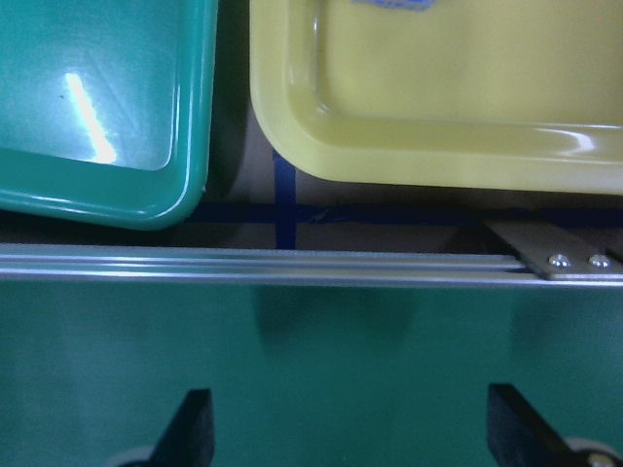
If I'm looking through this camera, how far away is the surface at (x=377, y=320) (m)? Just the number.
0.162
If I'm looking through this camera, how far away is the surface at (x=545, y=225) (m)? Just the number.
0.208
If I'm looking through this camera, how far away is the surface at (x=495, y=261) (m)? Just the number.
0.172
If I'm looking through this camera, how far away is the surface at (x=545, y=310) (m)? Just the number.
0.159
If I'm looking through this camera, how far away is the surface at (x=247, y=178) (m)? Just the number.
0.215
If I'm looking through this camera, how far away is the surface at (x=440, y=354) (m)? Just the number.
0.166
